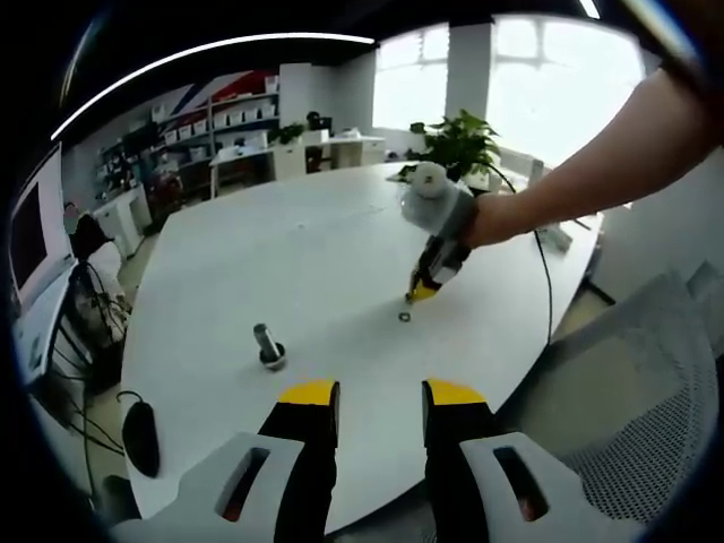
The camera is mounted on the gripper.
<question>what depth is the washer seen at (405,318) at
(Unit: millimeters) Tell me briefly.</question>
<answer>Depth: 363 mm.</answer>
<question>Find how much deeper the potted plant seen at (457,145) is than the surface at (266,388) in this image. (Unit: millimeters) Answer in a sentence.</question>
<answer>The potted plant seen at (457,145) is farther by 548 mm.</answer>
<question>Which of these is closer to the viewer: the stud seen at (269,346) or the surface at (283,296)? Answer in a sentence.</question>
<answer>The stud seen at (269,346) sits closer.</answer>
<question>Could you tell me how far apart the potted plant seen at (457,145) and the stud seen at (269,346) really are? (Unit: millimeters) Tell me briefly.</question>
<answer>About 927 mm.</answer>
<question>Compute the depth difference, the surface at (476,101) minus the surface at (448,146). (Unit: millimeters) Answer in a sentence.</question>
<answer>I'd say 1086 mm.</answer>
